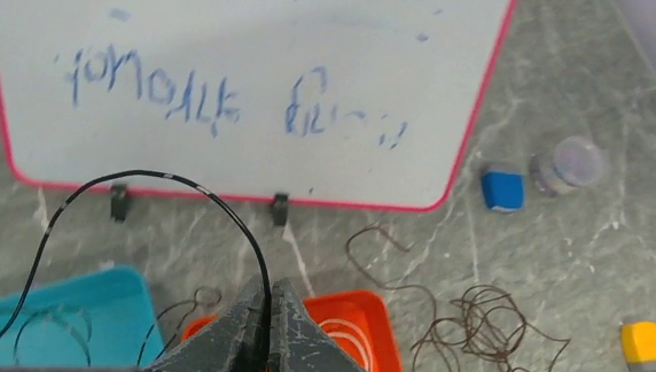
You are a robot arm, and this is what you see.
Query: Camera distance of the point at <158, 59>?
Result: around 40.1 centimetres
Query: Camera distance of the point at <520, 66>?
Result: around 69.7 centimetres
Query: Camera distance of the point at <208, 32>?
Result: around 39.9 centimetres
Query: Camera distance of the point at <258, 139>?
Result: around 45.0 centimetres
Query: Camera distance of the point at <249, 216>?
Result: around 50.5 centimetres
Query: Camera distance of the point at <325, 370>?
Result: around 7.6 centimetres
